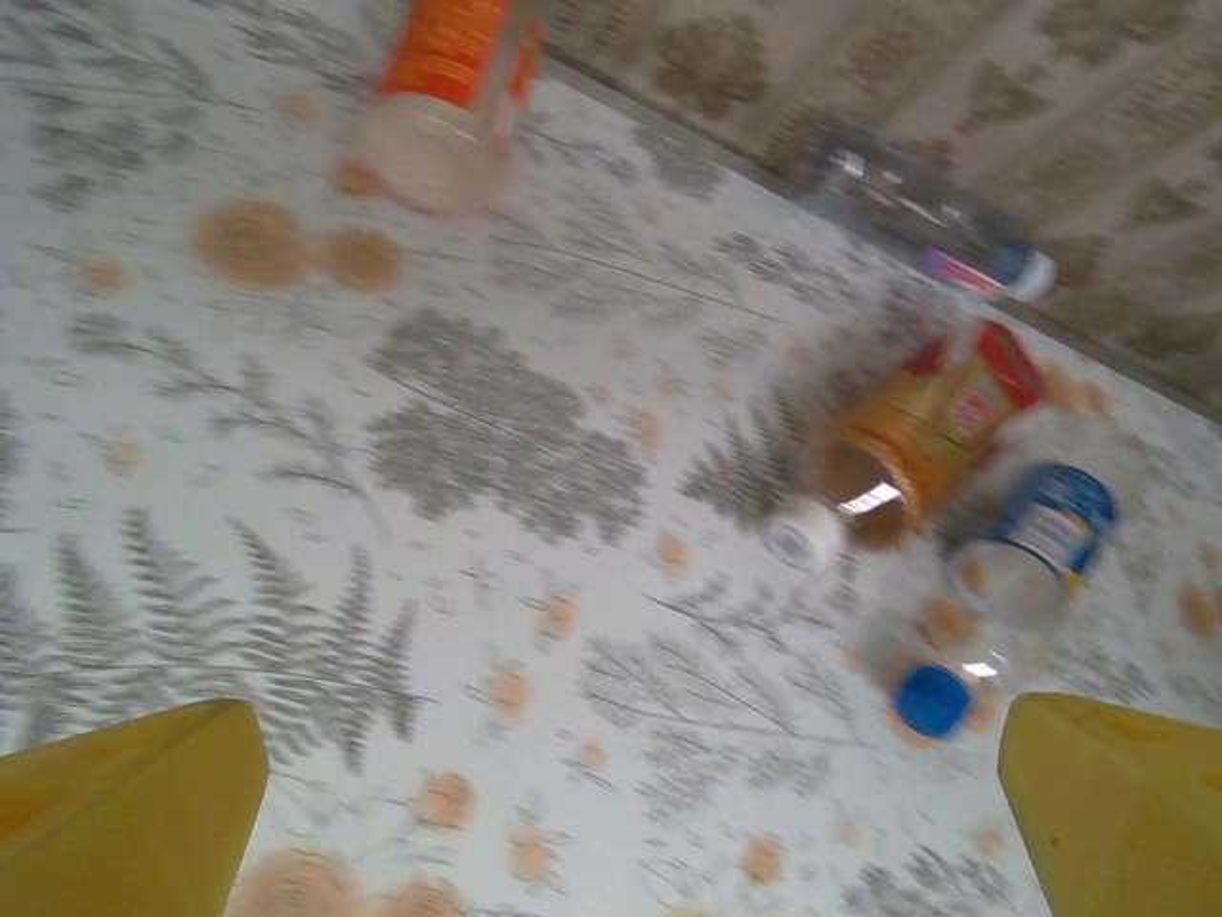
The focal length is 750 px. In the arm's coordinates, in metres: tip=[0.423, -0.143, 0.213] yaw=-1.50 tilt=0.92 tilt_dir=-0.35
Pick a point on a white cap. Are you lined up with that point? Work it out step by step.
White cap: at (804, 533)
Going straight down, the gripper lands at: (365, 740)
Gap right in the image ≈ 0.162 m
Gap up in the image ≈ 0.080 m
Image right, in the arm's axes = (cos(yaw), sin(yaw)) = (cos(-1.50), sin(-1.50)) = (0.071, -0.997)
Image up, in the arm's axes = (-sin(yaw), cos(yaw)) = (0.997, 0.071)
Move = gap right · image right + gap up · image up = 0.162 · (0.071, -0.997) + 0.080 · (0.997, 0.071) = (0.091, -0.156) m
Goal = tip + move = (0.423, -0.143) + (0.091, -0.156) = (0.514, -0.299) m
Distance to move = √(0.091² + (-0.156)²) = 0.181 m
Lined up (within 0.02 m)? 0.181 ≥ 0.02, so no
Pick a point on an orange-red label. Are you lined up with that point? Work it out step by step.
Orange-red label: at (443, 56)
Going straight down, the gripper lands at: (365, 740)
Gap right in the image ≈ -0.008 m (as if seen from straight overhead; perspective puts the point's pixel right of the landing spot)
Gap up in the image ≈ 0.244 m
Image right, in the arm's axes = (cos(yaw), sin(yaw)) = (cos(-1.50), sin(-1.50)) = (0.071, -0.997)
Image up, in the arm's axes = (-sin(yaw), cos(yaw)) = (0.997, 0.071)
Move = gap right · image right + gap up · image up = -0.008 · (0.071, -0.997) + 0.244 · (0.997, 0.071) = (0.243, 0.025) m
Goal = tip + move = (0.423, -0.143) + (0.243, 0.025) = (0.666, -0.118) m
Distance to move = √(0.243² + 0.025²) = 0.244 m
Lined up (within 0.02 m)? 0.244 ≥ 0.02, so no
